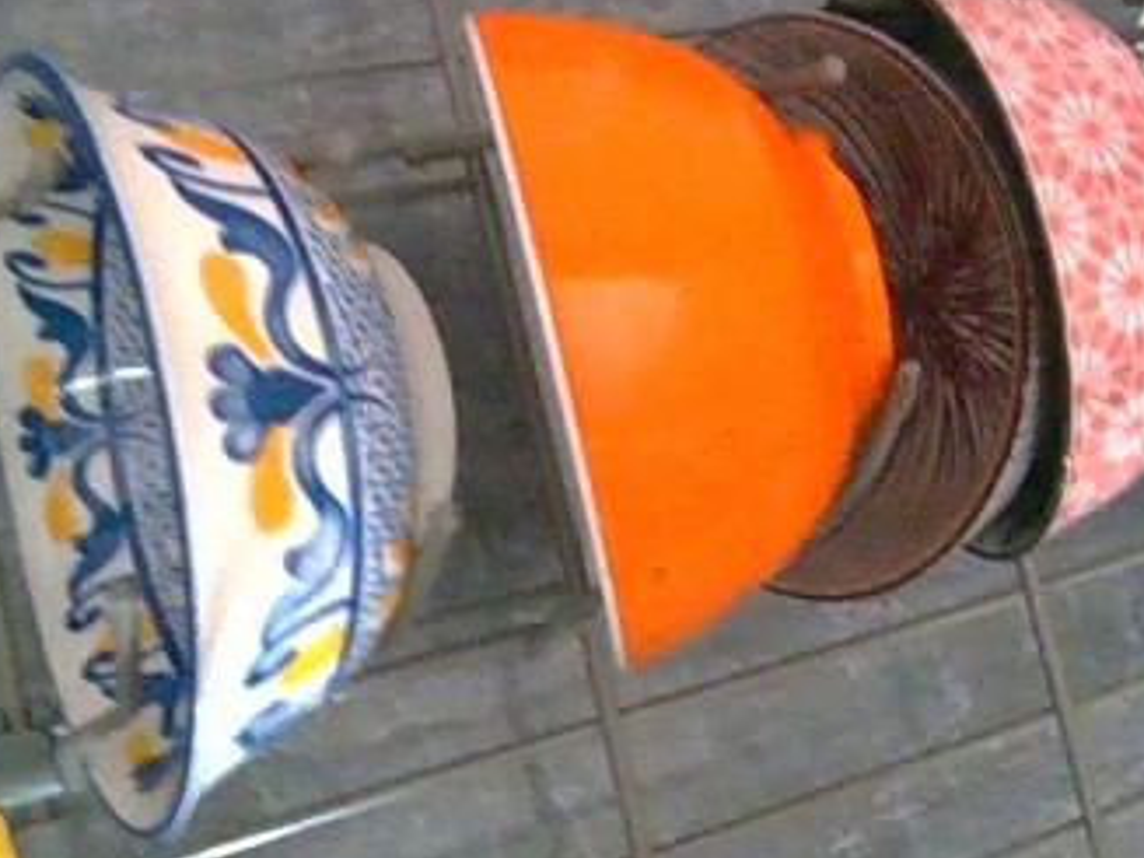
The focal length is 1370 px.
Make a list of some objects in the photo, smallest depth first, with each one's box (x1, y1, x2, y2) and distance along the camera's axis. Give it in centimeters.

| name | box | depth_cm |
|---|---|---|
| orange bowl | [469, 14, 896, 665] | 20.1 |
| dark brown bowl | [700, 14, 1050, 599] | 22.8 |

